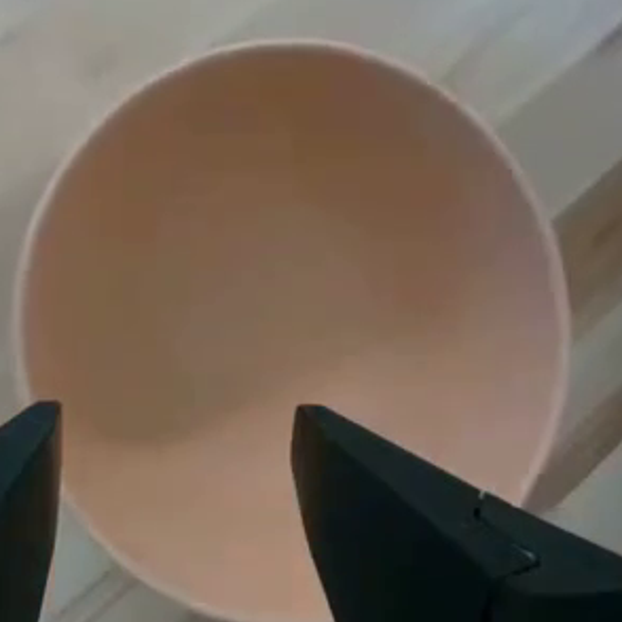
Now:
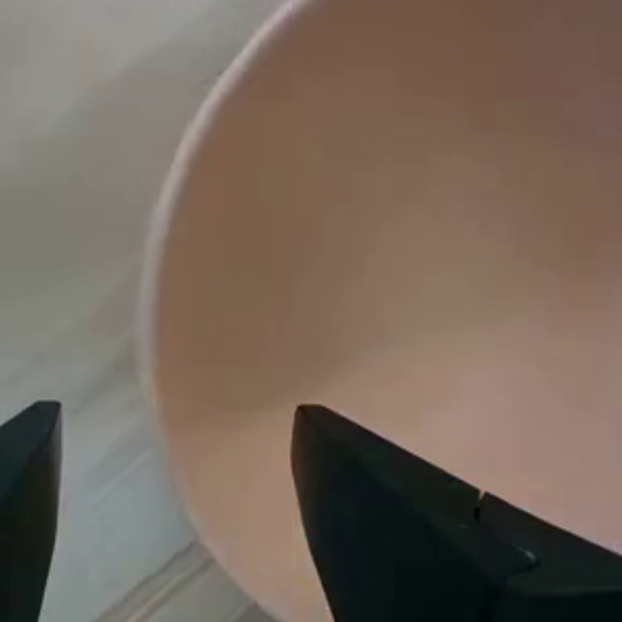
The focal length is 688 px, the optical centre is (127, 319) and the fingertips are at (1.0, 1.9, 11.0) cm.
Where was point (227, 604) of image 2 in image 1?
[158, 620]
